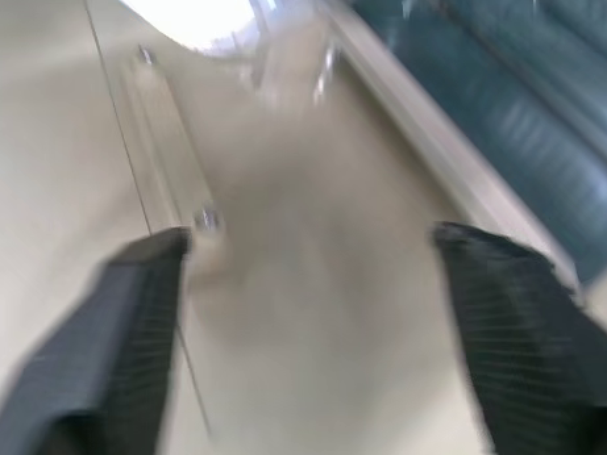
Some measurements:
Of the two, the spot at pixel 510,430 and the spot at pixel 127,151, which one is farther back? spot at pixel 127,151
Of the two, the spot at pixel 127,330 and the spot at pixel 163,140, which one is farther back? spot at pixel 163,140
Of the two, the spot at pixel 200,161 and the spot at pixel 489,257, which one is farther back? spot at pixel 200,161
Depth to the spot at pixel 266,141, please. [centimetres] 29.3
